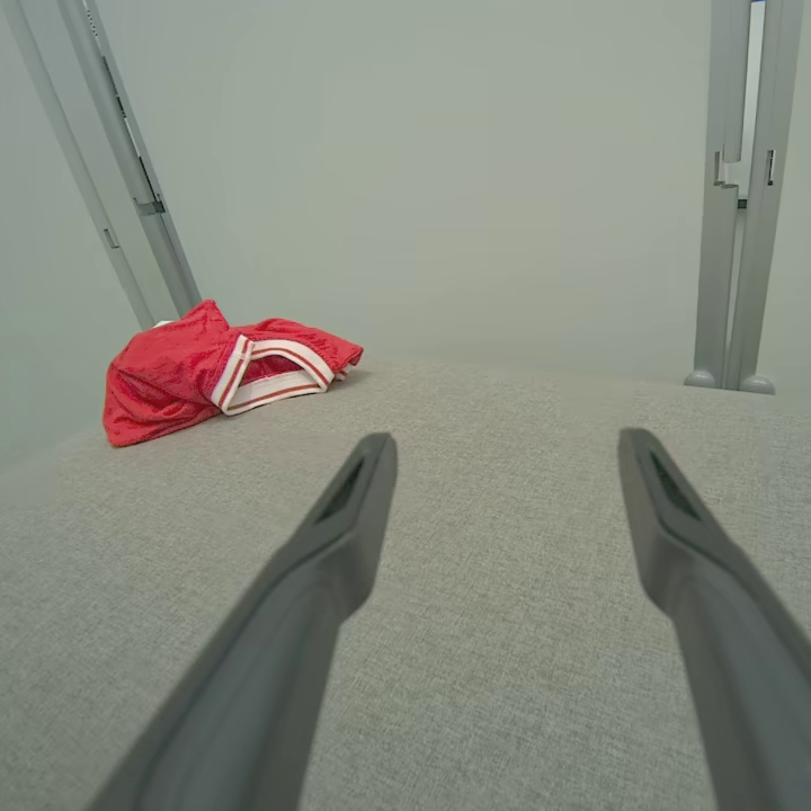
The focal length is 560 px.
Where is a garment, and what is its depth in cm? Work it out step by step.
Position in the image: (199, 367)
Opposite edges: (106, 389), (319, 330)
Size in pixels = √((319 − 106)² + (389 − 330)²) = 221 px
Actual size ≈ 18.2 cm
Depth = focal length × actual size ÷ size in pixels = 560 × 18.2 ÷ 221 = 46.1 cm
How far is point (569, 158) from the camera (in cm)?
66.8
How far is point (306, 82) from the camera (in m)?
0.782
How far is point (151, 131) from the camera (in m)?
0.971
